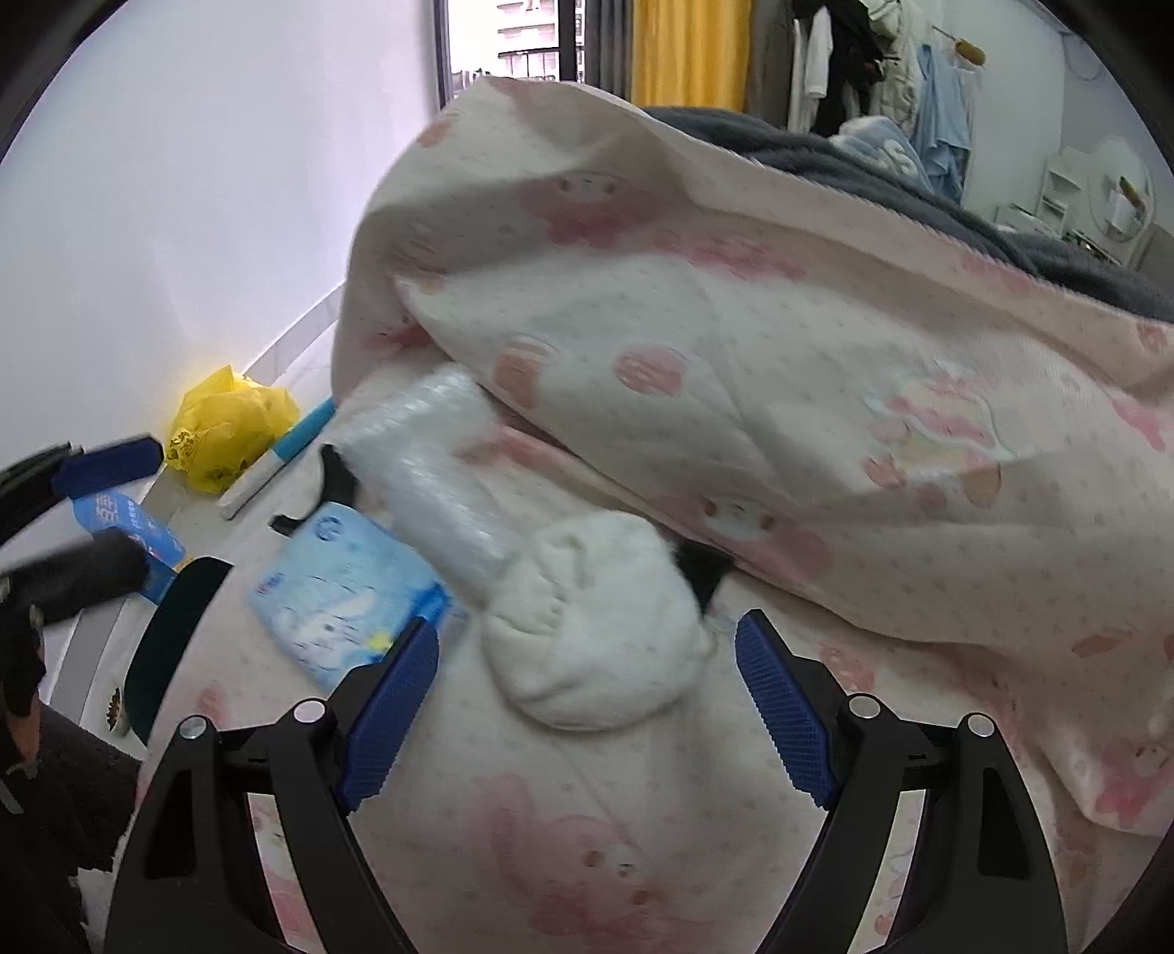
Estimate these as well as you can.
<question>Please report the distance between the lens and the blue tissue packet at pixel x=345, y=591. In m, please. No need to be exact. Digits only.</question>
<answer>0.14</answer>
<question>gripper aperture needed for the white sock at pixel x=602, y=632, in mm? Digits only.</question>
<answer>68</answer>
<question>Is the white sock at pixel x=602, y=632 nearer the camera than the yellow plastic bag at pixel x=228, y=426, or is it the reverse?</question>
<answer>white sock</answer>
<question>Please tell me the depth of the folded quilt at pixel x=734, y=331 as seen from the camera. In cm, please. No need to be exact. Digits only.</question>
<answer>15</answer>
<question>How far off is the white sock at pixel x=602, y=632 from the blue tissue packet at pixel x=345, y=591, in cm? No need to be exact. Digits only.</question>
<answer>9</answer>
